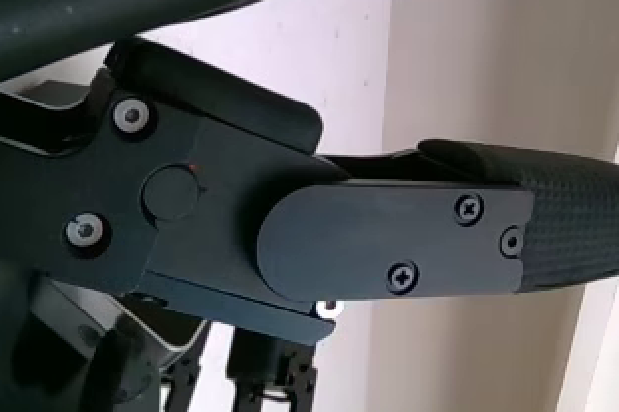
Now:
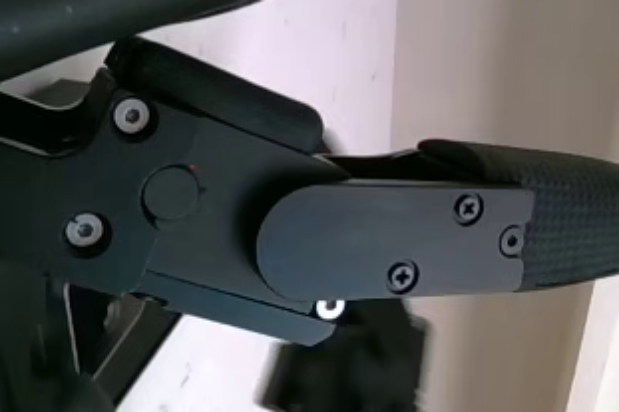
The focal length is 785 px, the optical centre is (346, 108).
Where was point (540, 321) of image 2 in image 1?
[529, 329]
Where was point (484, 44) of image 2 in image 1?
[478, 51]
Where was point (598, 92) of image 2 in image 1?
[590, 101]
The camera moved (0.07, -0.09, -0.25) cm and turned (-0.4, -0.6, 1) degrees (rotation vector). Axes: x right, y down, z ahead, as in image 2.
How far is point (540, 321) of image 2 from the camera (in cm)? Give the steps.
Match in image 1: (529, 329)
Lens distortion: small
Corrected for the turn = (529, 329) rotated by (0.4, 0.6, -1) degrees = (541, 320)
Shift in x = 541 - 540 = 1 px, too small to triangulate
Depth ≈ 86.9 cm
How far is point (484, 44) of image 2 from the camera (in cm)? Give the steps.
Match in image 1: (478, 51)
Lens distortion: small
Corrected for the turn = (478, 51) rotated by (0.4, 0.6, -1) degrees = (485, 43)
Shift in x = 485 - 484 = 1 px, too small to triangulate
Depth ≈ 76.5 cm
